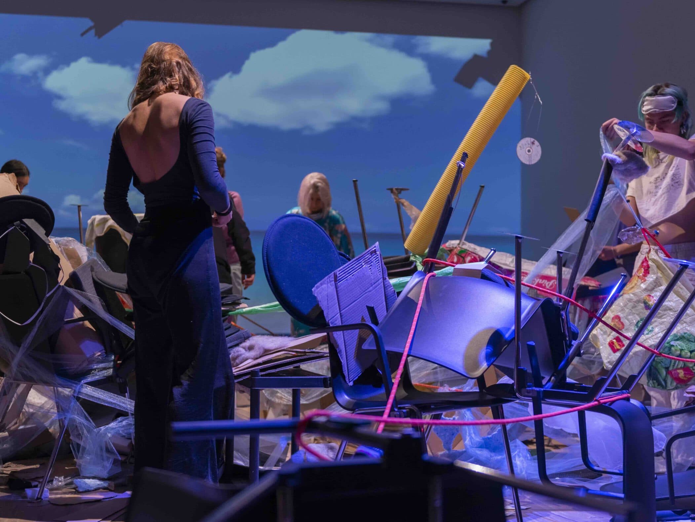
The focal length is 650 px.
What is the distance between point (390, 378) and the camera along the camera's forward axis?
1464mm

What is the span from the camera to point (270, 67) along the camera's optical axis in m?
6.81

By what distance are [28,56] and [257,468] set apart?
20.4 ft

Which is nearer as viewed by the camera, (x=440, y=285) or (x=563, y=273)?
(x=440, y=285)

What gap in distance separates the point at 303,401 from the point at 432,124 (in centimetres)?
514

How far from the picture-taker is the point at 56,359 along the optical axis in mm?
2196

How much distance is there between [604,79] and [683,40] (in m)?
0.83

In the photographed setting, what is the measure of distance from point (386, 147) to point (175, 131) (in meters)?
5.77

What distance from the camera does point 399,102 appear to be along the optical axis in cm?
718

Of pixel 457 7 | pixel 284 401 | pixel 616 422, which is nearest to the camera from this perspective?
pixel 616 422

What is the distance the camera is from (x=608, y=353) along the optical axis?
7.78 feet

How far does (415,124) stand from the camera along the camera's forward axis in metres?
7.26

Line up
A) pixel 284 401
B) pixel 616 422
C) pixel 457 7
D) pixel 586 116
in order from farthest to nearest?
pixel 457 7, pixel 586 116, pixel 284 401, pixel 616 422

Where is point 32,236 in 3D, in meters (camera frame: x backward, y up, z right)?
(-2.27, 0.09, -1.10)

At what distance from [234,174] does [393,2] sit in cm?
251

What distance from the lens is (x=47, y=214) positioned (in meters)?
2.29

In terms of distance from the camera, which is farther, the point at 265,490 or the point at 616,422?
the point at 616,422

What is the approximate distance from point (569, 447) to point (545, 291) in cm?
151

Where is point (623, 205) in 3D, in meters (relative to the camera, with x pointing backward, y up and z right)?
(-1.77, 0.15, 0.74)

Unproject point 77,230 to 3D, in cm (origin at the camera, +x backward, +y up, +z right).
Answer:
(-826, 38, -342)

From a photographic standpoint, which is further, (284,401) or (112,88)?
(112,88)

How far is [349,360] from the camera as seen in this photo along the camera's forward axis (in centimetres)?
163

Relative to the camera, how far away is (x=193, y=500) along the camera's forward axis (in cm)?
53
